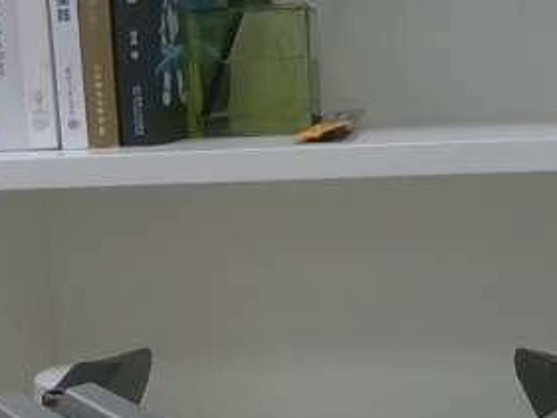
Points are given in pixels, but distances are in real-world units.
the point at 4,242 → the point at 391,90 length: 33.7 cm
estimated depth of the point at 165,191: 68.1 cm
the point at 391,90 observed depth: 64.8 cm
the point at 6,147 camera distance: 50.3 cm
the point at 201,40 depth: 53.8 cm
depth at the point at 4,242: 62.3 cm
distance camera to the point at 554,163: 41.3 cm
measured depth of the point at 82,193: 69.1 cm
